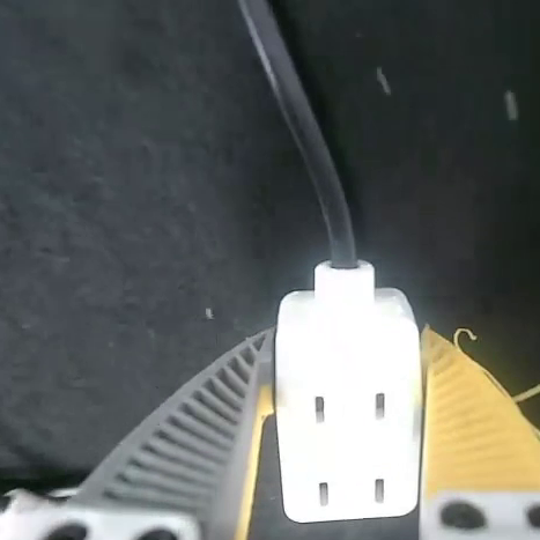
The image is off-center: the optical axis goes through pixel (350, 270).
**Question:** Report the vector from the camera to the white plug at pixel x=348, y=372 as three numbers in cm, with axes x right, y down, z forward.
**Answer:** (0.0, 2.2, 11.1)

